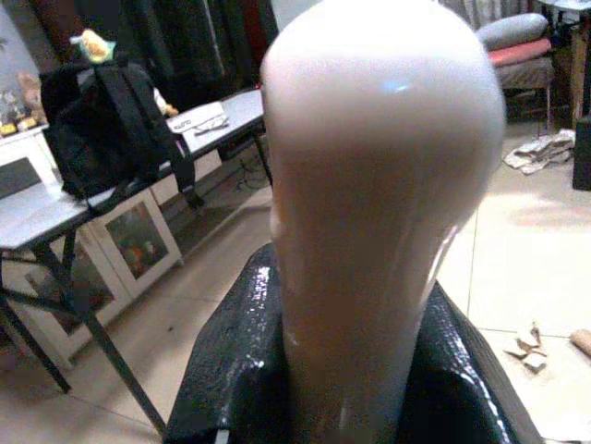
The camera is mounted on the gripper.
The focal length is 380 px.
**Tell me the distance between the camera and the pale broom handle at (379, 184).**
5.8 centimeters.

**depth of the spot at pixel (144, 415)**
109.2 centimeters.

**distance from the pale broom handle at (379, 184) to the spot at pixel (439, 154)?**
1.0 centimeters.

